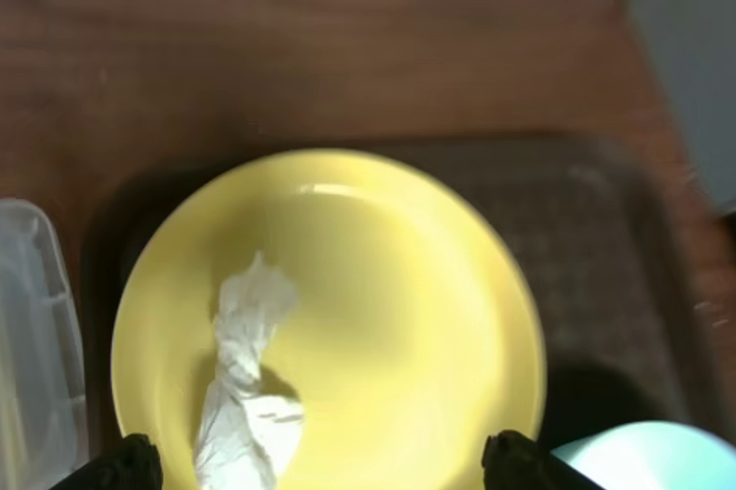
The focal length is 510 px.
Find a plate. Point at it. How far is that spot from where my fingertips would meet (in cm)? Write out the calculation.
Where the fingertips would meet: pixel (312, 460), depth ≈ 9.5 cm
Plate: pixel (405, 349), depth ≈ 24.3 cm
Forward = object depth - fingertip depth = 24.3 - 9.5 = 14.8 cm
Right of the fingertips ≈ 4.3 cm
Down from the fingertips ≈ -0.1 cm
Distance = sqrt(forward^2 + right^2 + down^2) = sqrt(14.8^2 + 4.3^2 + (-0.1)^2) = 15.4 cm
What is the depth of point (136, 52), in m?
0.263
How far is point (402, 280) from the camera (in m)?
0.247
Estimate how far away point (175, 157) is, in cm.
25.3
